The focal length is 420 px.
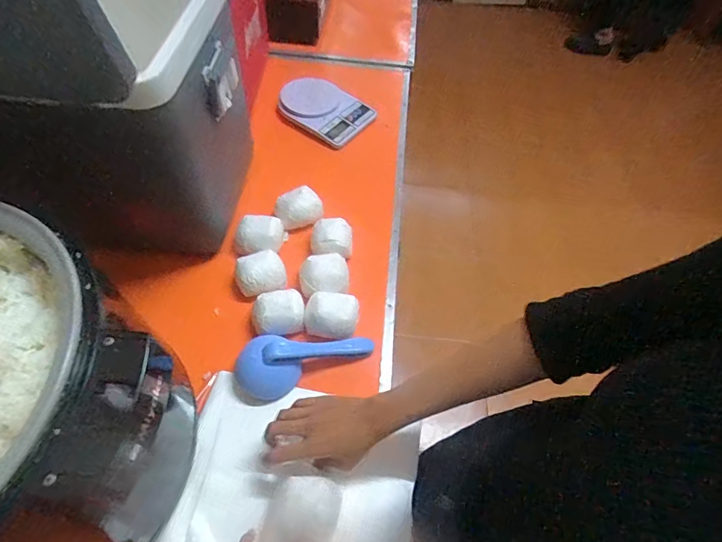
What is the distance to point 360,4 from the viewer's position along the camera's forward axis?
1.365 m

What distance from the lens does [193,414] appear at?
588mm

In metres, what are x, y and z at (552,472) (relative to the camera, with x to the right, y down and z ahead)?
(0.216, 0.227, 0.470)

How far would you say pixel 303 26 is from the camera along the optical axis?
44.91 inches

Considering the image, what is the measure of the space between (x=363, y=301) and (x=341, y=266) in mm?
611

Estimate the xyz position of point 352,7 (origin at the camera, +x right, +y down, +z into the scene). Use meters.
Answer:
(-0.028, -0.861, 1.362)

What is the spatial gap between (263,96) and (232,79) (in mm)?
631

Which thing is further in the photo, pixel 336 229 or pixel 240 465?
pixel 336 229

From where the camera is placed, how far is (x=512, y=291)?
1.832 metres

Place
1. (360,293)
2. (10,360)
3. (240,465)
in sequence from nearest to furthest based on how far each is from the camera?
1. (10,360)
2. (240,465)
3. (360,293)

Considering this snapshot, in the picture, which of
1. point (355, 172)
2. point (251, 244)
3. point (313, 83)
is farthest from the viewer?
point (355, 172)

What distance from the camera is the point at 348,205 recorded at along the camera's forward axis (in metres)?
1.240

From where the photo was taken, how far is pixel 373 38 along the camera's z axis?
139.6cm

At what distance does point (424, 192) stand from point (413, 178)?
0.339ft

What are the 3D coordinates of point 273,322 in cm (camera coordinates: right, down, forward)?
(-13.6, 7.9, 64.6)

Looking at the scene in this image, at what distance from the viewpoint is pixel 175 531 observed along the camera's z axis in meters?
0.530

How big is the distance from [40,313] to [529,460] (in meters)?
0.529

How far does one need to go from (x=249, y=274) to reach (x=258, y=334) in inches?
4.01

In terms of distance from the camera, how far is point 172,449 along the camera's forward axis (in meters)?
0.537

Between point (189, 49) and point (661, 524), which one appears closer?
point (661, 524)

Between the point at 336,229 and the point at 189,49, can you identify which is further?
the point at 336,229

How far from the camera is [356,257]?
4.260ft

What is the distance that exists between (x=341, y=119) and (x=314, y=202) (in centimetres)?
27.3
